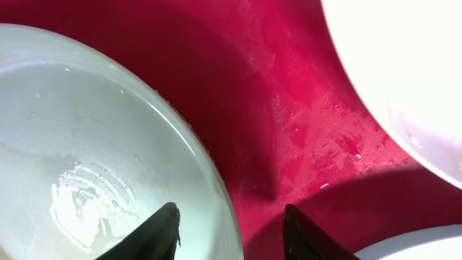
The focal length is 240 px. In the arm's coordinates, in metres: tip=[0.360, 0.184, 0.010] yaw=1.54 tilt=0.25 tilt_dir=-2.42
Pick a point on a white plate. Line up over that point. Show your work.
White plate: pixel (105, 157)
Going straight down, the gripper lands at: (233, 199)
Error right in the image ≈ -0.064 m
Error up in the image ≈ 0.015 m
Image right, in the arm's axes = (cos(yaw), sin(yaw)) = (cos(1.54), sin(1.54)) = (0.031, 1.000)
Image up, in the arm's axes = (-sin(yaw), cos(yaw)) = (-1.000, 0.031)
Move = error right × image right + error up × image up = -0.064 × (0.031, 1.000) + 0.015 × (-1.000, 0.031) = (-0.017, -0.064) m
Target = tip + move = (0.360, 0.184) + (-0.017, -0.064) = (0.343, 0.120) m
Length of the move = √((-0.017)² + (-0.064)²) = 0.066 m
Already lined up (within 0.02 m)? 0.066 ≥ 0.02, so no
